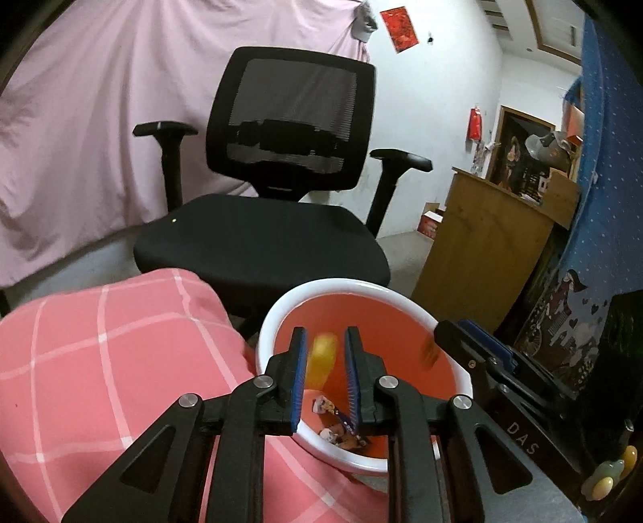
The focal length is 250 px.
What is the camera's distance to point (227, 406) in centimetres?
6.5

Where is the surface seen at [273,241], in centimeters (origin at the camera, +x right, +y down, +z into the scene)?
(-9.1, -5.5, 44.9)

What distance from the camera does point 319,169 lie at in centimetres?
68.5

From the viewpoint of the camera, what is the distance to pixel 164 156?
43.9 cm

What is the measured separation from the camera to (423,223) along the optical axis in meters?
2.264

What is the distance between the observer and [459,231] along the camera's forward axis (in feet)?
2.538

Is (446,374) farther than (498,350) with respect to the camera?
Yes

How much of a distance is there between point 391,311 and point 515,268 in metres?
0.600

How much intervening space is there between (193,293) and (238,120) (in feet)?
1.822

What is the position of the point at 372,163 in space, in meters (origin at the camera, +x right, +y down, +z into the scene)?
(0.316, -0.688, 1.442)

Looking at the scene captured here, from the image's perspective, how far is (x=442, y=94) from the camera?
151.3 cm

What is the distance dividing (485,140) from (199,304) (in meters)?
3.831

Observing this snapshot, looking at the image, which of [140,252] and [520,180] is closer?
[140,252]

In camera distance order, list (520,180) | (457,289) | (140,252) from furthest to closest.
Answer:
(520,180) → (457,289) → (140,252)

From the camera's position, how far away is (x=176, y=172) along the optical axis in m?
0.492

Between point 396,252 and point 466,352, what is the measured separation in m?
1.749

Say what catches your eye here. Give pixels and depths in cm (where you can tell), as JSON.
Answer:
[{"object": "wooden cabinet", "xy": [482, 258], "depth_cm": 72.6}, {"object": "black office chair", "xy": [281, 241], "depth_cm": 45.4}, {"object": "orange bin", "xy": [277, 318], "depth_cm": 27.5}, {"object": "pink checked cushion", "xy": [101, 362]}]

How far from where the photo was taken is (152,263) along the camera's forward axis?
33.6 cm
